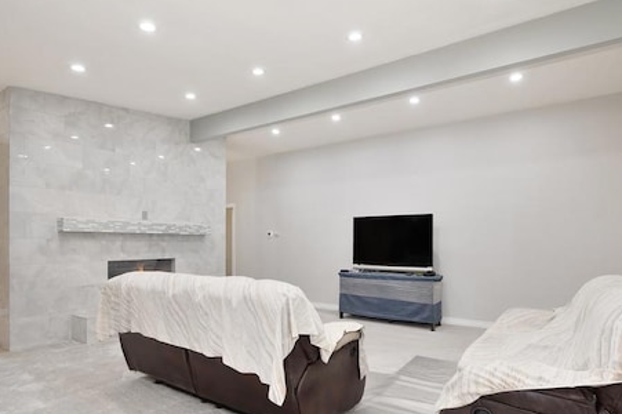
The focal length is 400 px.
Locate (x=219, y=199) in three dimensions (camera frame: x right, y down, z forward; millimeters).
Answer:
(-1455, -99, 6535)

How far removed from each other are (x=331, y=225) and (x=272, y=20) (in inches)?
164

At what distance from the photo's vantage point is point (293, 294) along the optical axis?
2.21 meters

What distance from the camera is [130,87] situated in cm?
484

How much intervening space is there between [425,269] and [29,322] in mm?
4966

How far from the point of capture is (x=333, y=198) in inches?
277

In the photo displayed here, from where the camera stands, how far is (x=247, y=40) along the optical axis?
3686 millimetres

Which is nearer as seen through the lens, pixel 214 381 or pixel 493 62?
pixel 214 381

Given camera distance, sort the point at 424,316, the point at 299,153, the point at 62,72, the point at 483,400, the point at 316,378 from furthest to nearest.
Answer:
the point at 299,153 → the point at 424,316 → the point at 62,72 → the point at 316,378 → the point at 483,400

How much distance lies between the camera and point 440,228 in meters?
5.81

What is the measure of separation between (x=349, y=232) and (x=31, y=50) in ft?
15.5

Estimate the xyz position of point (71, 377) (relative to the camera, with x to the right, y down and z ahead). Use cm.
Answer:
(-211, 151, 347)

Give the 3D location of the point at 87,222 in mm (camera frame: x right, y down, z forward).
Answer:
(-2745, 214, 5022)

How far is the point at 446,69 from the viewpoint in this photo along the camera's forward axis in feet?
12.2

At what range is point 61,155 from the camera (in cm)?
505

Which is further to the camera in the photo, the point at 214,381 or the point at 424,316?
the point at 424,316

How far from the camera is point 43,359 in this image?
4058 mm

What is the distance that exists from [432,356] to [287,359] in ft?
7.80

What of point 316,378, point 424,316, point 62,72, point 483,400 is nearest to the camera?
point 483,400

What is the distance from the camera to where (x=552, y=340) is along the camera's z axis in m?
2.35

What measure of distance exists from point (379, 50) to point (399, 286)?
312 centimetres

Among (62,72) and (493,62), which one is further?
(62,72)

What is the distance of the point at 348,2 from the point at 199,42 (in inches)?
56.2
